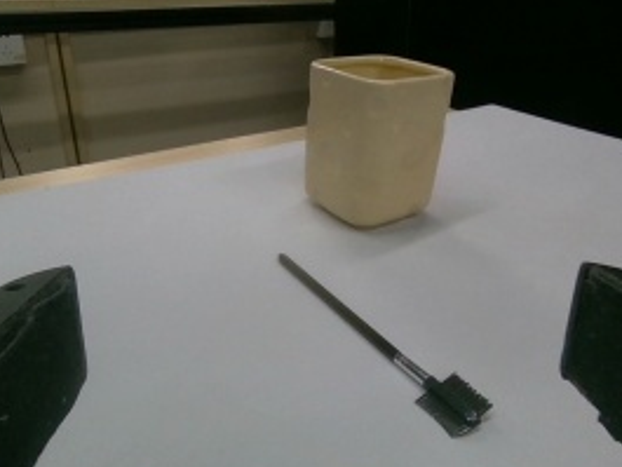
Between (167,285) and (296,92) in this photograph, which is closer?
(167,285)

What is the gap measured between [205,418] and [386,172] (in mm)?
212

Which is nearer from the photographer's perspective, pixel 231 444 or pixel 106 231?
pixel 231 444

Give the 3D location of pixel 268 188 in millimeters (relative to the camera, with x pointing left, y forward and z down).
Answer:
(37, 442, -38)

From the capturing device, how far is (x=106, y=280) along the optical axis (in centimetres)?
30.3

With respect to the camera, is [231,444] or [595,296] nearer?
[595,296]

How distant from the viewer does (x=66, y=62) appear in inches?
53.55

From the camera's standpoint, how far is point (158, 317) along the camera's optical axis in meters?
0.28

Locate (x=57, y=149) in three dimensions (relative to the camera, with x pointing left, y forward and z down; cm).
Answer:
(73.2, 142.3, -24.4)

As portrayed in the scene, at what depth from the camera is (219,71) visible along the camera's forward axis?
1684 millimetres

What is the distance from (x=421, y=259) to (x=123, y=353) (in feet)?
0.66

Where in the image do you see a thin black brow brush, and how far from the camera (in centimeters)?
[386, 346], 26.4 centimeters

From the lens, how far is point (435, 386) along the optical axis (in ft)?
0.79

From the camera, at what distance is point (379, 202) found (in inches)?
14.56

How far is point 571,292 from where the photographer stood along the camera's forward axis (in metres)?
0.33

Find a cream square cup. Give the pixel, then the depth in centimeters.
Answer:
(376, 139), 34.5 centimeters

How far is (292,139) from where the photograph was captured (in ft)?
2.06

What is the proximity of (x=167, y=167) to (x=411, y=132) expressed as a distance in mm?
230

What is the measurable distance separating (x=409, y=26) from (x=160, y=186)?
1276 millimetres
